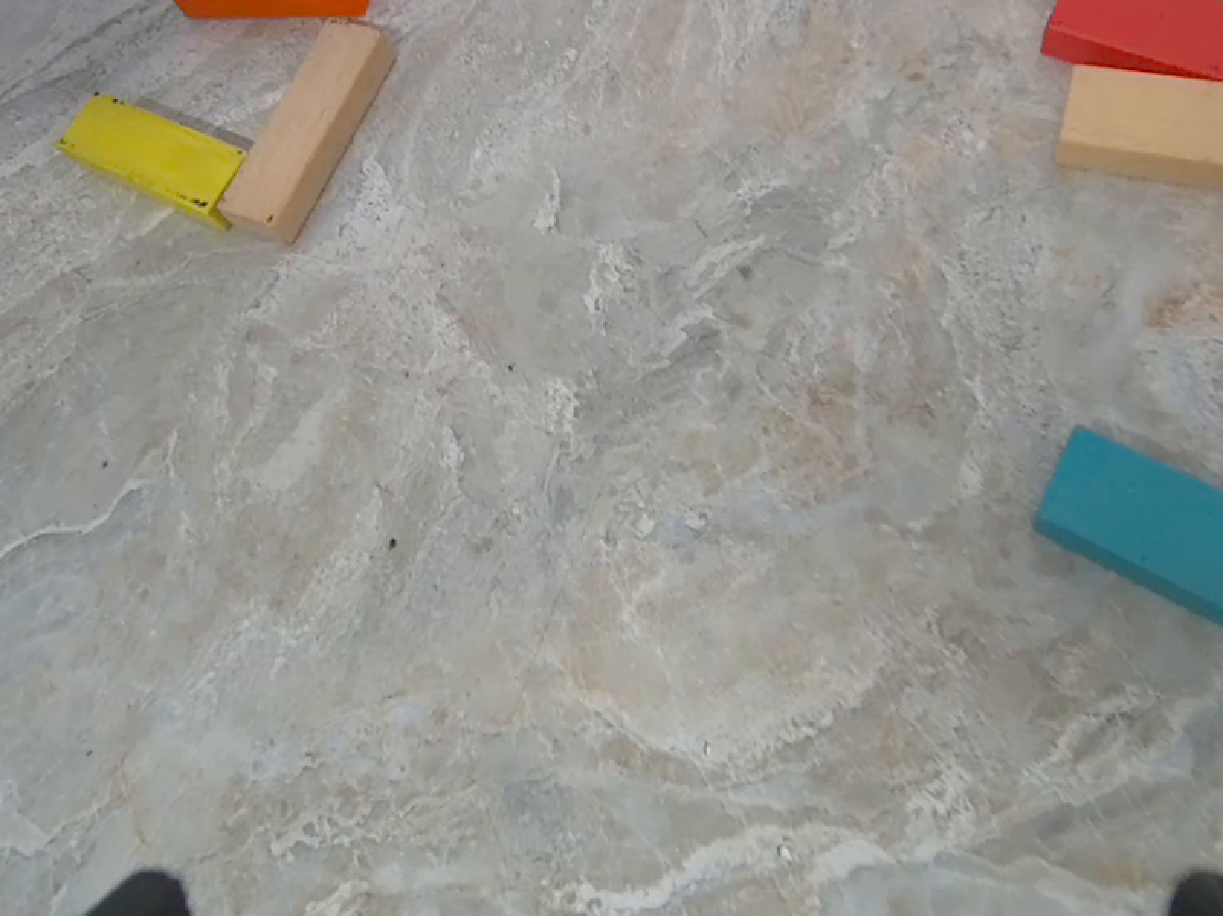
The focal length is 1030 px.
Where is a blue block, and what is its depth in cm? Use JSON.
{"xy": [1132, 513], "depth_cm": 28.8}
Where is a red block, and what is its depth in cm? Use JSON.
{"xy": [1132, 23], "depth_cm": 35.0}
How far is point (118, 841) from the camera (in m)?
0.320
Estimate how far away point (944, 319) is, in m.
0.336
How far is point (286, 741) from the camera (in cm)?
32.2
